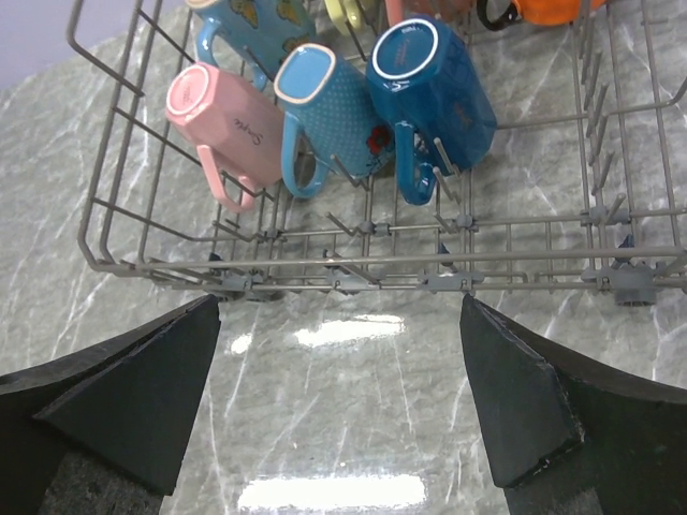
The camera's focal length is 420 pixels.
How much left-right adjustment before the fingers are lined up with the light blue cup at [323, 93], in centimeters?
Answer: 1.8 cm left
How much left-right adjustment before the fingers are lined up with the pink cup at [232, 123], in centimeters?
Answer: 9.8 cm left
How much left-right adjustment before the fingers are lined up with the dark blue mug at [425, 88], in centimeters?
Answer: 5.2 cm right
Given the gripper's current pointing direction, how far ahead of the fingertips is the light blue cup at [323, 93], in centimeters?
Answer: 21.0 cm
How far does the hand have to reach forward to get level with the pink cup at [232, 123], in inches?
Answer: 9.1 in
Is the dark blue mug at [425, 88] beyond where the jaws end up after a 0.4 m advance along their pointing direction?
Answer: No
